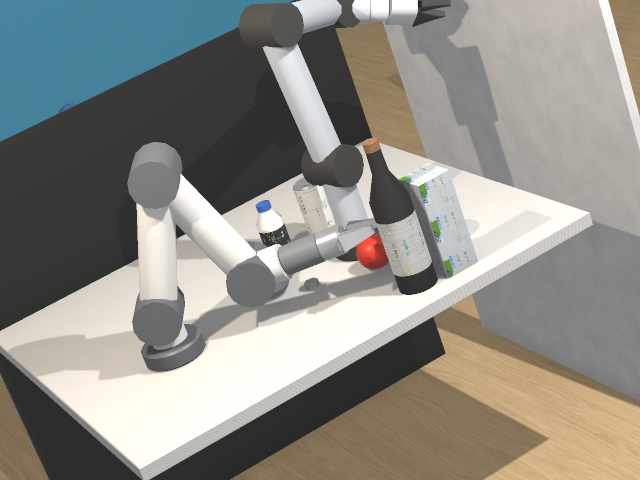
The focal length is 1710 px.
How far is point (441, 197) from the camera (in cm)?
313.1
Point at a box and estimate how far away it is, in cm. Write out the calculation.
Position in the image: (440, 219)
Edge pixels: (420, 167), (462, 270)
Span in pixels = sqrt((462 - 420)^2 + (270 - 167)^2) = 111 px
Actual span ≈ 20.8 cm
Distance = focal length * actual span / span in pixels = 1710 * 20.8 / 111 = 320.4 cm
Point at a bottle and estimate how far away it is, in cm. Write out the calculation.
Position in the image: (398, 226)
Edge pixels: (368, 139), (421, 292)
Span in pixels = sqrt((421 - 368)^2 + (292 - 139)^2) = 162 px
Actual span ≈ 30.8 cm
Distance = focal length * actual span / span in pixels = 1710 * 30.8 / 162 = 325.1 cm
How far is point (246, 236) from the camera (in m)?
3.68
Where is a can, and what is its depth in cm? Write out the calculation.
Position in the image: (313, 206)
Edge pixels: (300, 208), (326, 199)
Span in pixels = sqrt((326 - 300)^2 + (208 - 199)^2) = 28 px
Actual span ≈ 5.8 cm
Distance = focal length * actual span / span in pixels = 1710 * 5.8 / 28 = 354.2 cm
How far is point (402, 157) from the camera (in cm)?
380.2
